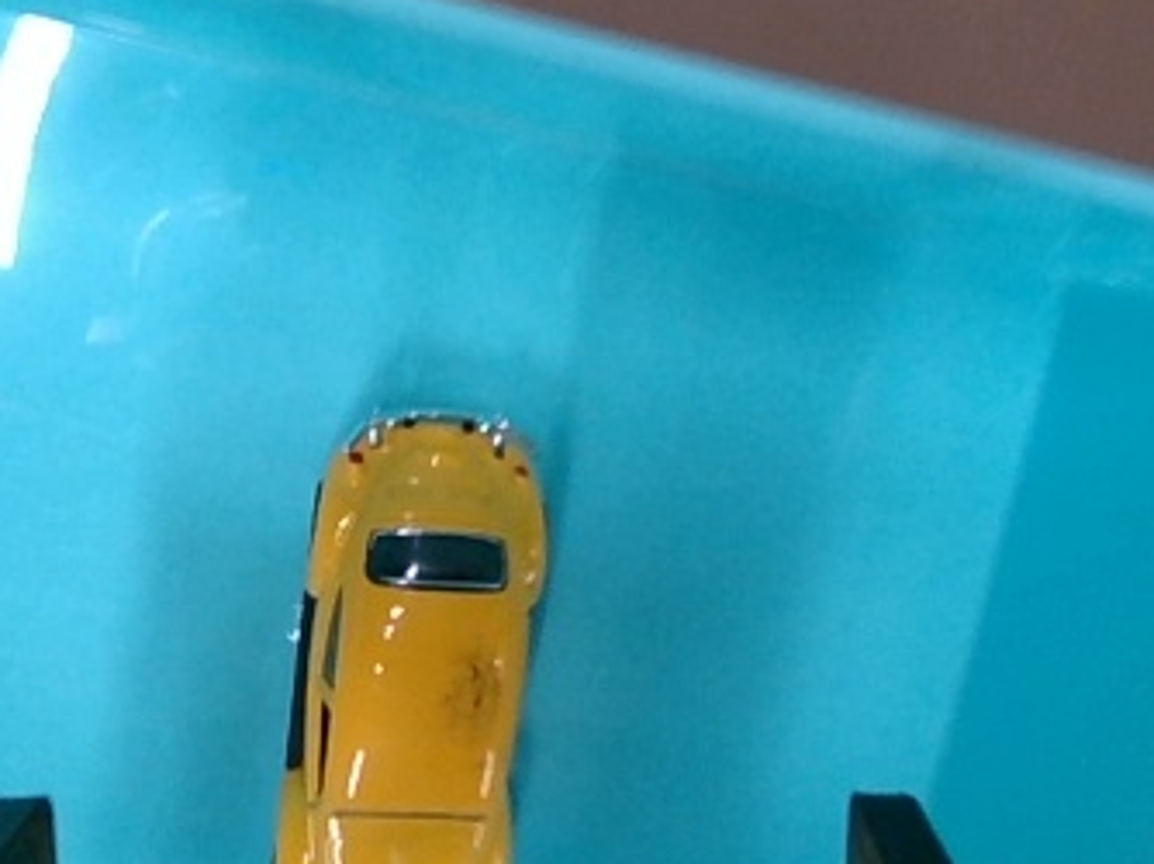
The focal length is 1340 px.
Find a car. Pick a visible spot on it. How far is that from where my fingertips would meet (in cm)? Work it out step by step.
Where the fingertips would meet: pixel (455, 822), depth ≈ 16.4 cm
Car: pixel (416, 682), depth ≈ 23.3 cm
Forward = object depth - fingertip depth = 23.3 - 16.4 = 6.9 cm
Right of the fingertips ≈ -1.1 cm
Down from the fingertips ≈ 0.1 cm
Distance = sqrt(forward^2 + right^2 + down^2) = sqrt(6.9^2 + (-1.1)^2 + 0.1^2) = 7.0 cm
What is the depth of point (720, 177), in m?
0.264
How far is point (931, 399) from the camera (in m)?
0.282
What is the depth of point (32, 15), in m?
0.239
